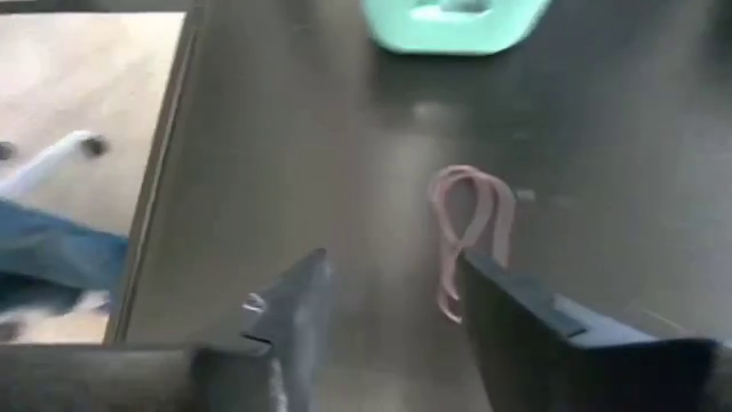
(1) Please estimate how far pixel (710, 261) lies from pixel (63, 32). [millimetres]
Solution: 1923 millimetres
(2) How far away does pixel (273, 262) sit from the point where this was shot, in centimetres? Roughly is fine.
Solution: 19 centimetres
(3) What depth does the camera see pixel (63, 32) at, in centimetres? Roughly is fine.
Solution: 141 centimetres
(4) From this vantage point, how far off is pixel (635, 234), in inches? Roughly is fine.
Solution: 7 inches
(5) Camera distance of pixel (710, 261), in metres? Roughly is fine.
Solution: 0.16 metres
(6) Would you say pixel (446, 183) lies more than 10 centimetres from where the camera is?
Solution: yes
